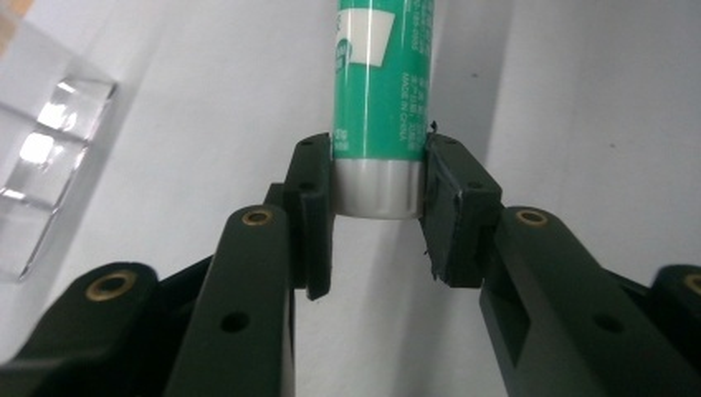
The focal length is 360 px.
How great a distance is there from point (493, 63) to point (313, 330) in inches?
4.94

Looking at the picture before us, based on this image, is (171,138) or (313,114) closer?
(313,114)

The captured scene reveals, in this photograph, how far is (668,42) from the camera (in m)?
0.124

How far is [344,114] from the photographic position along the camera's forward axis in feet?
0.268

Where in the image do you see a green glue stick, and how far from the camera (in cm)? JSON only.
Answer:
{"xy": [381, 100], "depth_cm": 7.9}

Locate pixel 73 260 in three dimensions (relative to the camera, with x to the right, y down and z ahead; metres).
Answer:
(-0.144, 0.032, 0.185)

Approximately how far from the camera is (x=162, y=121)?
19.5 cm

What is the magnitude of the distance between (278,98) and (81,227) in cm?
12.8

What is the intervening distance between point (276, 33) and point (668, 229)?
18.4cm

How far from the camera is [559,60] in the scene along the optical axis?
0.135 m

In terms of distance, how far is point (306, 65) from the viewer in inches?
6.87

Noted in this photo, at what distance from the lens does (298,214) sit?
0.238 feet

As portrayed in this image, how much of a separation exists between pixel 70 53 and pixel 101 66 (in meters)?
0.038

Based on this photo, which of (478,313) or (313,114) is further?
(313,114)

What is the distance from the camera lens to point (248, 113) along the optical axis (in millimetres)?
177

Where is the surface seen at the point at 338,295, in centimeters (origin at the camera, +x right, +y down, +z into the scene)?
(-0.5, 3.6, 13.5)

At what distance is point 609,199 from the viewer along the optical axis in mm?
115

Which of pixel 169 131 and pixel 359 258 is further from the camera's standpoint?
pixel 169 131
